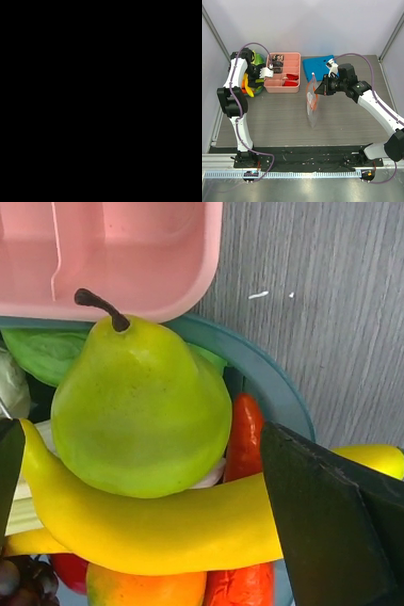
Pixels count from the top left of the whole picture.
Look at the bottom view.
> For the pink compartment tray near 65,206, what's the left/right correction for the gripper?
left: 1.2 in
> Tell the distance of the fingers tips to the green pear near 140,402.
~0.6 in
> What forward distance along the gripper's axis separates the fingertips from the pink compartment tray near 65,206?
~3.2 in
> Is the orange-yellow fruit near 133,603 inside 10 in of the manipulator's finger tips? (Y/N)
Y
